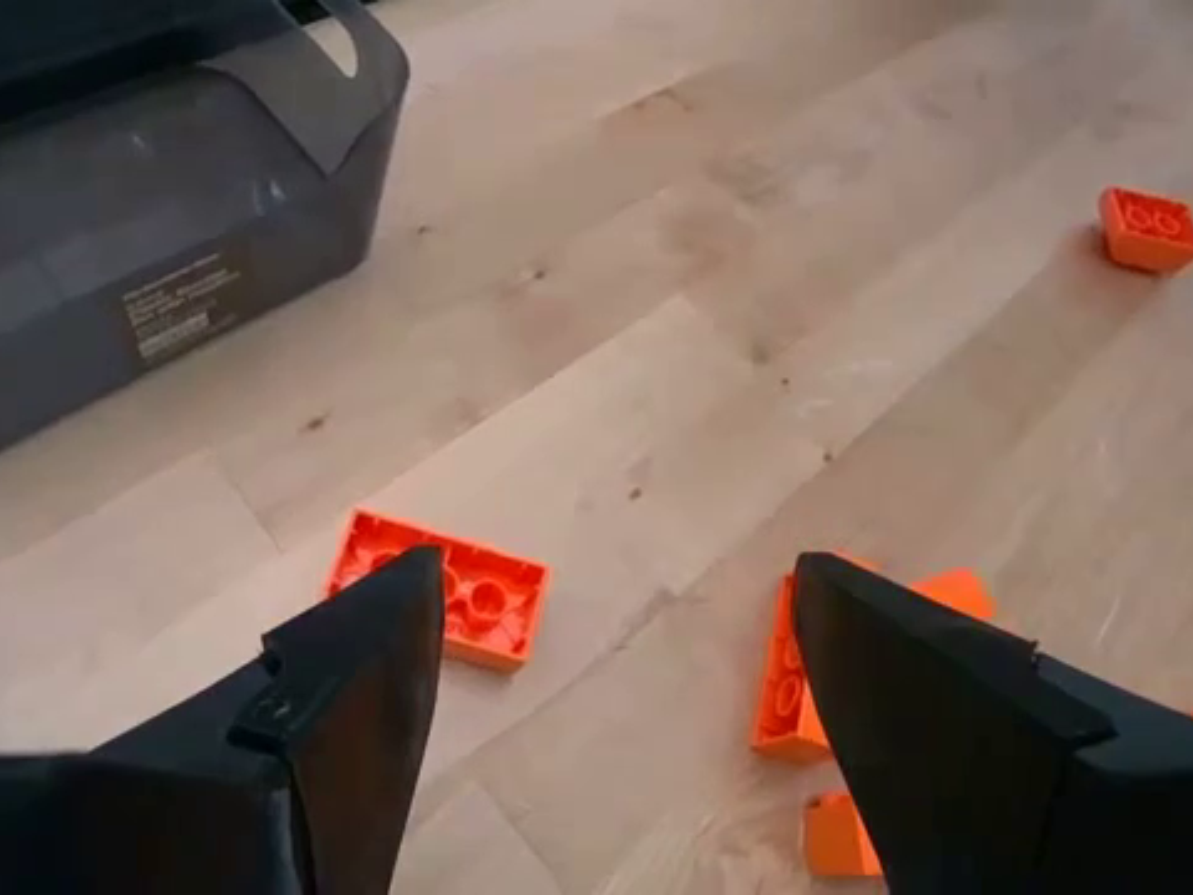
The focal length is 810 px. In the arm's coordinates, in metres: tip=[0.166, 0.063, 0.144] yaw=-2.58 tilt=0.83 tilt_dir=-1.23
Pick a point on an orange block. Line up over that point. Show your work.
Orange block: at (1149, 222)
Spot straight below the gripper: (453, 738)
Gap right in the picture ≈ 0.335 m
Gap up in the picture ≈ 0.251 m
Picture right, in the arm's axes = (cos(yaw), sin(yaw)) = (cos(-2.58), sin(-2.58)) = (-0.846, -0.533)
Picture up, in the arm's axes = (-sin(yaw), cos(yaw)) = (0.533, -0.846)
Move = gap right × picture right + gap up × picture up = 0.335 × (-0.846, -0.533) + 0.251 × (0.533, -0.846) = (-0.150, -0.391) m
Goal = tip + move = (0.166, 0.063) + (-0.150, -0.391) = (0.016, -0.328) m
Distance to move = √((-0.150)² + (-0.391)²) = 0.419 m
Lined up already (within 0.02 m)? 0.419 ≥ 0.02, so no
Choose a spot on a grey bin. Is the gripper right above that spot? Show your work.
Grey bin: at (13, 269)
Spot straight below the gripper: (453, 738)
Gap right in the picture ≈ -0.169 m
Gap up in the picture ≈ 0.157 m
Picture right, in the arm's axes = (cos(yaw), sin(yaw)) = (cos(-2.58), sin(-2.58)) = (-0.846, -0.533)
Picture up, in the arm's axes = (-sin(yaw), cos(yaw)) = (0.533, -0.846)
Move = gap right × picture right + gap up × picture up = -0.169 × (-0.846, -0.533) + 0.157 × (0.533, -0.846) = (0.227, -0.043) m
Goal = tip + move = (0.166, 0.063) + (0.227, -0.043) = (0.393, 0.020) m
Distance to move = √(0.227² + (-0.043)²) = 0.231 m
Lined up (within 0.02 m)? 0.231 ≥ 0.02, so no
